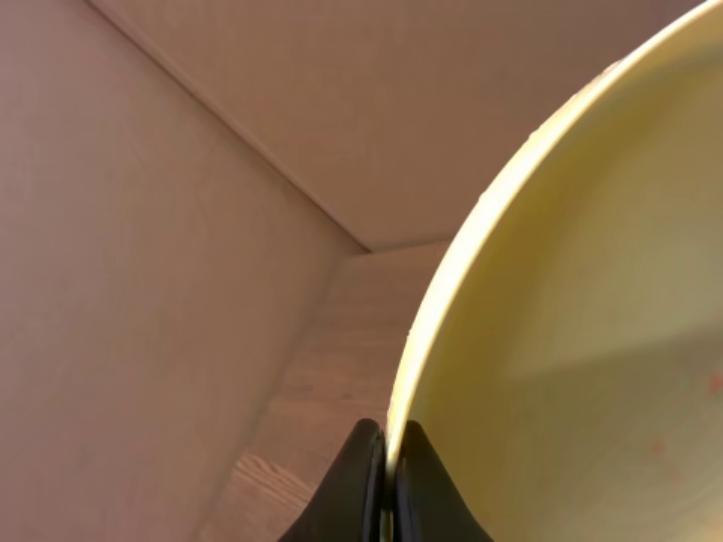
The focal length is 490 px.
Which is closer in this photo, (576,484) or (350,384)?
(576,484)

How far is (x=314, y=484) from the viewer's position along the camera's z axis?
2.001 feet

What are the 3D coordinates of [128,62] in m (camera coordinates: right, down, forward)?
(-0.354, -0.318, 0.762)

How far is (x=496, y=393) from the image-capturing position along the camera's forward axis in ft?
0.311

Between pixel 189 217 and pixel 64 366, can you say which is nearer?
pixel 64 366

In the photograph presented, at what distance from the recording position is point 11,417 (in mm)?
640

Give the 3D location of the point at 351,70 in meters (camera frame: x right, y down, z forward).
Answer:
(-0.010, -0.226, 0.550)

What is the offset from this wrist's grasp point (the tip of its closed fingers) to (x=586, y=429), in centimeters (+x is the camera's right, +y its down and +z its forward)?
(4.5, 0.1, 1.0)

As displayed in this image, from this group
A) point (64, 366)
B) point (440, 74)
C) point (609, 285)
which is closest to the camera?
point (609, 285)

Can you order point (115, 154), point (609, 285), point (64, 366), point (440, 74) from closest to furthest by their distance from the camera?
point (609, 285)
point (440, 74)
point (64, 366)
point (115, 154)

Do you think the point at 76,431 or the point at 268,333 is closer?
the point at 76,431

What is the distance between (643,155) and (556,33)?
365 millimetres

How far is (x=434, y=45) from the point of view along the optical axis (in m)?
0.465

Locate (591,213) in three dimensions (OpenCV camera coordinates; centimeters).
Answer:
(4.5, -1.1, 9.2)

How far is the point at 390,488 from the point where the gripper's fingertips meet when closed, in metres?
0.017

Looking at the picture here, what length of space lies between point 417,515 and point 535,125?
486 millimetres

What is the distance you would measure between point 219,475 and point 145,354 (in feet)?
0.723

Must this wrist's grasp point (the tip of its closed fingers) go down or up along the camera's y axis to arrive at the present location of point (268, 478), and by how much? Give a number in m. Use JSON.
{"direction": "down", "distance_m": 0.256}

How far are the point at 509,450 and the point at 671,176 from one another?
65mm

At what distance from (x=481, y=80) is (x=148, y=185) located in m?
0.530

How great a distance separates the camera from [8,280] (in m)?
0.650

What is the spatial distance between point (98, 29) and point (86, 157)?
19.8 cm

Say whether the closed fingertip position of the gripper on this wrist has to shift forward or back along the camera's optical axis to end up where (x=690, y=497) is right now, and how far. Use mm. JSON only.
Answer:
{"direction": "forward", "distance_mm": 23}

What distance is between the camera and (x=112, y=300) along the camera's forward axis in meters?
0.716

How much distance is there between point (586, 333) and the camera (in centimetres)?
9.9

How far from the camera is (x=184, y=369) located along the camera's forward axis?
2.502 feet

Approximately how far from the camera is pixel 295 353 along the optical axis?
2.821 ft
